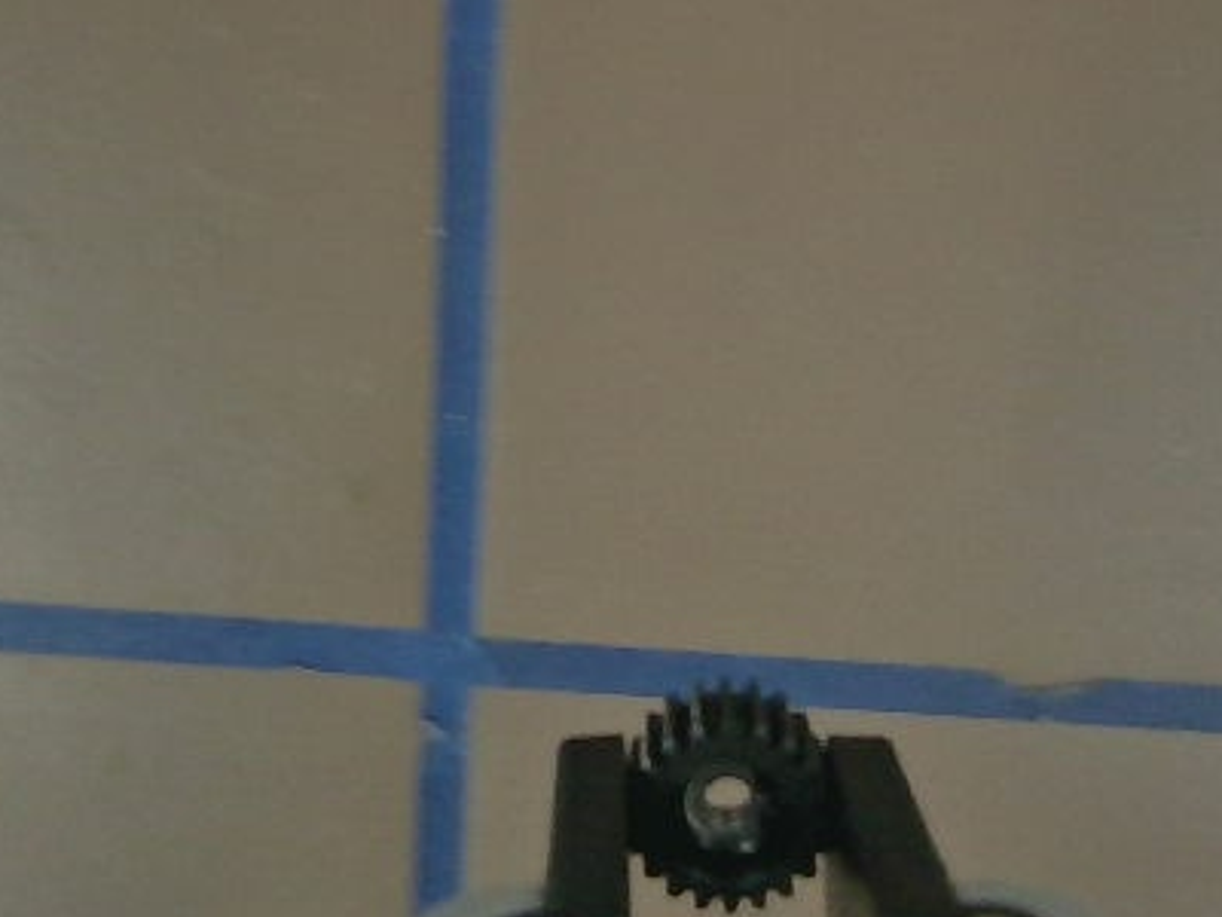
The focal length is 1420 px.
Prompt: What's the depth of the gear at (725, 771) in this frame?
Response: 5.5 in.

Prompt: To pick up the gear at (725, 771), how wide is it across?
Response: 0.8 in.

